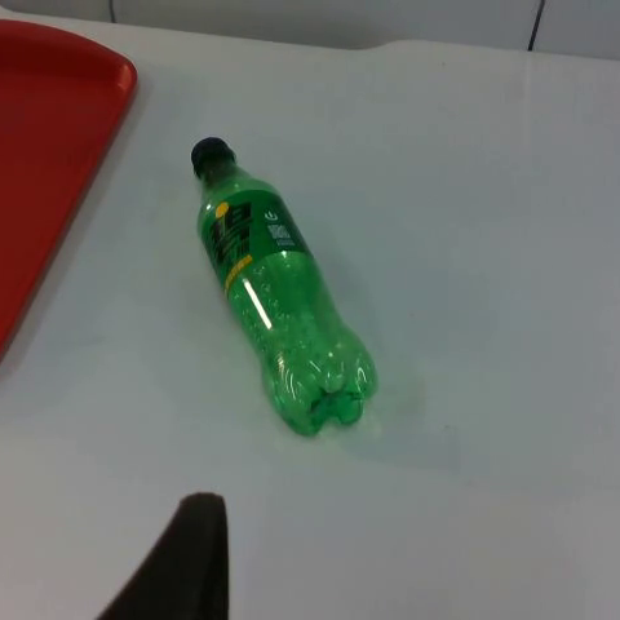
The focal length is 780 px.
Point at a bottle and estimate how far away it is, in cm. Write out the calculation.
Location: (318, 367)
Edges: (231, 307), (314, 261)
Apparent span = √((314 - 231)² + (307 - 261)²) = 95 px
Actual span ≈ 5.7 cm
Depth = focal length × actual span / apparent span = 780 × 5.7 / 95 = 46.8 cm
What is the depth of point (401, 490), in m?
0.43
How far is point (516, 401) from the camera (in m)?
0.47
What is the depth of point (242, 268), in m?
0.47
